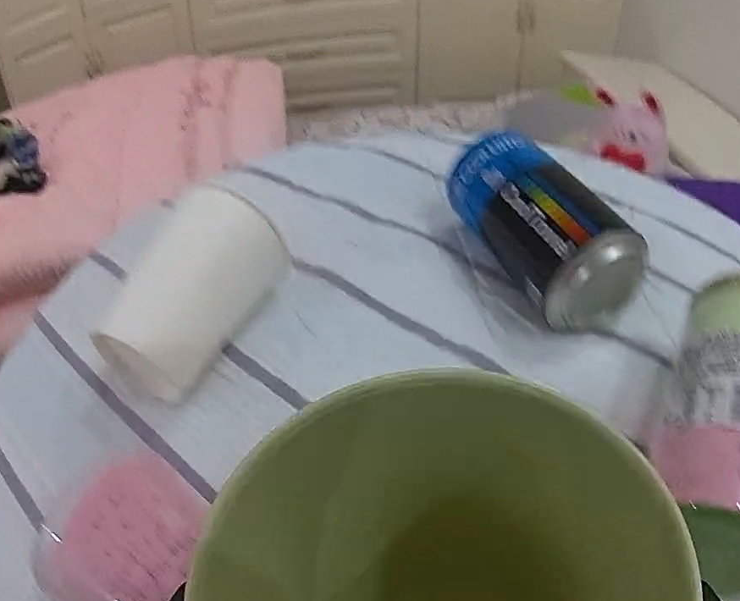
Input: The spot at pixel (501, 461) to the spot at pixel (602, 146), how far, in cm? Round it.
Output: Close to 58 cm.
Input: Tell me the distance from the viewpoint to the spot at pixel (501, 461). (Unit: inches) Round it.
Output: Its depth is about 4 in.
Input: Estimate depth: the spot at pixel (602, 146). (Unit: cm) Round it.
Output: The depth is 58 cm.
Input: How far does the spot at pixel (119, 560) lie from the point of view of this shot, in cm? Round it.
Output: About 12 cm from the camera.
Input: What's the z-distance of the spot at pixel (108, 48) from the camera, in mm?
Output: That's 1578 mm.
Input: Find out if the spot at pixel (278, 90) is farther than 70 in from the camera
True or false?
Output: false
